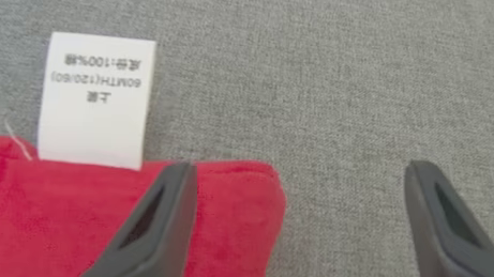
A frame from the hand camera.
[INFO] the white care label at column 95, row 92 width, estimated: 2.5 cm
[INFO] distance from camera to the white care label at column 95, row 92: 12.8 cm
